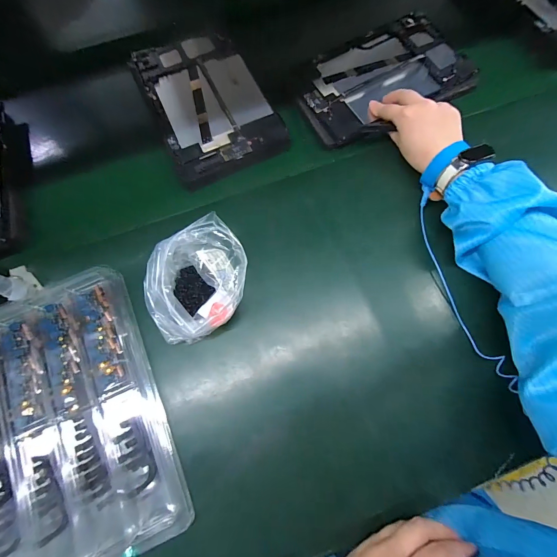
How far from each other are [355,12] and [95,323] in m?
0.735

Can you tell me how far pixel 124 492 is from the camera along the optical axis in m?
0.288

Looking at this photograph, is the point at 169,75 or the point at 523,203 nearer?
the point at 523,203

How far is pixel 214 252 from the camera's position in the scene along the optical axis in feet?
1.139

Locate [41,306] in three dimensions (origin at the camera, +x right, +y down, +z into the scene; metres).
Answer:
(-0.264, 0.031, 0.339)

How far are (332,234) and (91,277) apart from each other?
285 millimetres

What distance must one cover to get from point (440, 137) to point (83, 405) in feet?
1.602

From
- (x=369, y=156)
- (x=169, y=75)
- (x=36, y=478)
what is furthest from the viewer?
(x=169, y=75)

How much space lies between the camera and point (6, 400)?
1.012 feet

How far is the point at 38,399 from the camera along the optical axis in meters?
0.312

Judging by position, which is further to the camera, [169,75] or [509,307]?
[169,75]

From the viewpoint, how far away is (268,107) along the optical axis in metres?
0.412

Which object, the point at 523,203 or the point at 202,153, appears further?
the point at 202,153

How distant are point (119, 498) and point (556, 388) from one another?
39.0 centimetres

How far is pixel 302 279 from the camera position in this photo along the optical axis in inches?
14.17

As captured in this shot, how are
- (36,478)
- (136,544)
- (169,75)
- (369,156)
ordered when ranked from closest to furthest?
1. (136,544)
2. (36,478)
3. (369,156)
4. (169,75)

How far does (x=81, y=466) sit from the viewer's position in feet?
0.972

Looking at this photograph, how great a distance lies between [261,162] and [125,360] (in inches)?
11.30

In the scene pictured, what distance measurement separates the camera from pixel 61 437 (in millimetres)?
301

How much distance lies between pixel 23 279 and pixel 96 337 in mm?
130

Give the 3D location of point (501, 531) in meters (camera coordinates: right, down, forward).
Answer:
(0.174, 0.197, 0.238)

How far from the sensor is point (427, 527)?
259 mm

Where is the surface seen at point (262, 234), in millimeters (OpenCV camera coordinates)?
(-20, -54, 372)
